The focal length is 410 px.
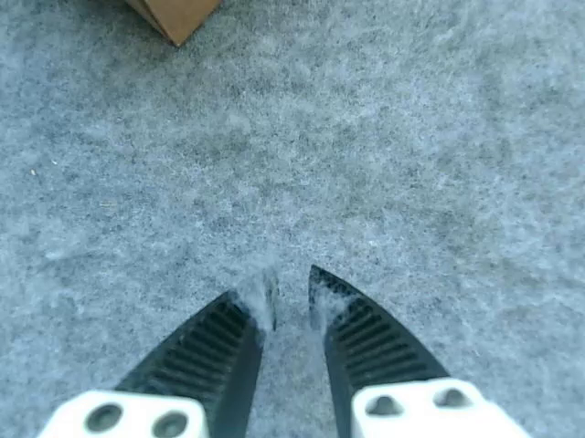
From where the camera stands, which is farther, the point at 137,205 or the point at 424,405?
the point at 137,205

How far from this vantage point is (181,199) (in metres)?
0.140

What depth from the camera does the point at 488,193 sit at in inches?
5.16

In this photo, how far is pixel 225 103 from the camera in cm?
14.2

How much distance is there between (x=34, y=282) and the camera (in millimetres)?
142

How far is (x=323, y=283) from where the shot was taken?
117 mm

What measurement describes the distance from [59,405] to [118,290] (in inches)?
1.66

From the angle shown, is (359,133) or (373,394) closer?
(373,394)

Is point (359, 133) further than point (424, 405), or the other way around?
point (359, 133)

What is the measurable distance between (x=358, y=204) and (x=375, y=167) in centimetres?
1.3

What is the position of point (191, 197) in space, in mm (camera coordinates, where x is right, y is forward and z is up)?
(-34, 140, 7)

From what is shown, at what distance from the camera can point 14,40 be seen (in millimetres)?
152

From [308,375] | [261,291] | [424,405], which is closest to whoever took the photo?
[424,405]

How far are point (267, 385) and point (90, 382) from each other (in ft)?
0.193

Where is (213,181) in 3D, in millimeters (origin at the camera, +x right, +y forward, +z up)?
(-27, 140, 12)

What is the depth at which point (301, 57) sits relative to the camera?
0.462 ft

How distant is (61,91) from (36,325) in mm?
82

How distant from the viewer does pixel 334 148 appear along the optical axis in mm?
137

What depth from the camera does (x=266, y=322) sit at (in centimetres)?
11.1

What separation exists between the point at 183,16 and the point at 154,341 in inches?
4.21

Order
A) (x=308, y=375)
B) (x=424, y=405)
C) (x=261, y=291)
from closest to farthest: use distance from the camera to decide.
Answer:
(x=424, y=405) → (x=261, y=291) → (x=308, y=375)

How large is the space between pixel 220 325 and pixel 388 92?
91mm

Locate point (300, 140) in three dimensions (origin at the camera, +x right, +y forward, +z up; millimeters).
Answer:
(3, 138, 26)
